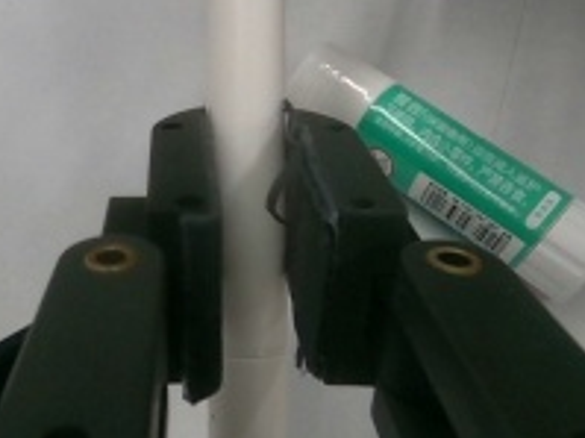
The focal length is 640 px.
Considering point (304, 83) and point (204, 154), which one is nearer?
point (204, 154)

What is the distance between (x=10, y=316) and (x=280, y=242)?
0.111m

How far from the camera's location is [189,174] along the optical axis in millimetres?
82

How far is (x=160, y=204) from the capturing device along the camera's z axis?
7.7cm

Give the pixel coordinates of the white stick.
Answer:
[245,169]

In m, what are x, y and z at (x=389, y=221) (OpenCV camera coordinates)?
(0.011, 0.000, 0.075)

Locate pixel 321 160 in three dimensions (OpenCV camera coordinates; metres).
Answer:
(0.004, -0.008, 0.085)

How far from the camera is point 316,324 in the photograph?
0.080m

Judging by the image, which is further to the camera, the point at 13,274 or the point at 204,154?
the point at 13,274

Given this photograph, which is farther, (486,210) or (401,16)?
(401,16)

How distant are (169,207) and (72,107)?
14.9cm

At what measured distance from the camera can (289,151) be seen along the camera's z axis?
9.2cm

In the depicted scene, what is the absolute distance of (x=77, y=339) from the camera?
5.8cm

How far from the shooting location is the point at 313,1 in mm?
242

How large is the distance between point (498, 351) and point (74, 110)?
17.9 cm

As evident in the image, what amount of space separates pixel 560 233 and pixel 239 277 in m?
0.109

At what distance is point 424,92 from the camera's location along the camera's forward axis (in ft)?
0.733

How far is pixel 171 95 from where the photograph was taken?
214 millimetres
